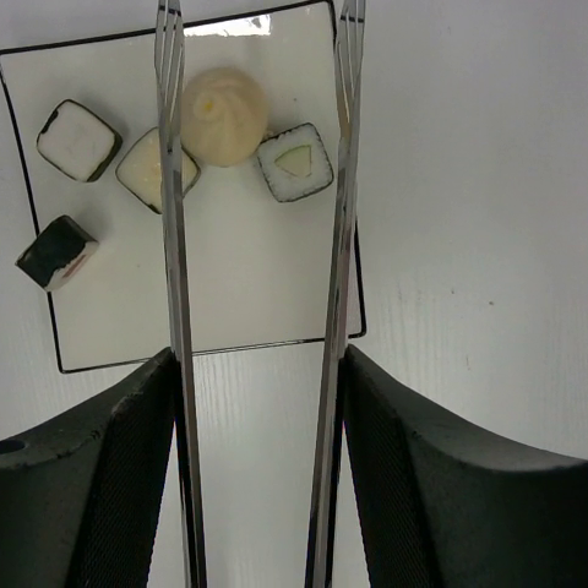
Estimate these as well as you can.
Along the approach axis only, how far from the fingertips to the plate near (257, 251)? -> 6.1in.
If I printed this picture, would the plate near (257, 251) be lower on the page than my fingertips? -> No.
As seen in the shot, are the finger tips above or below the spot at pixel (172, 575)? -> Above.
